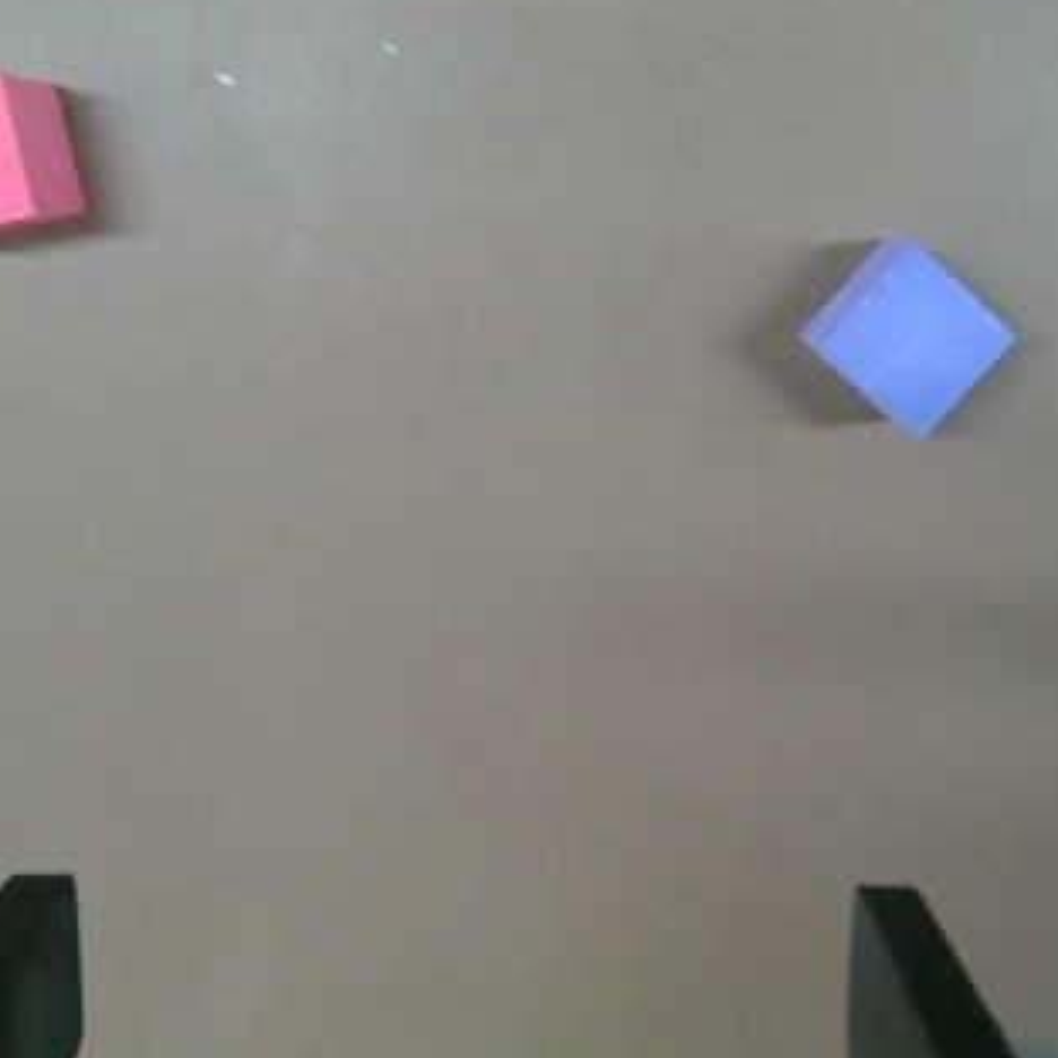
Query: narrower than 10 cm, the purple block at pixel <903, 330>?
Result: yes
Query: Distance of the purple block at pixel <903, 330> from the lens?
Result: 54.8 cm.
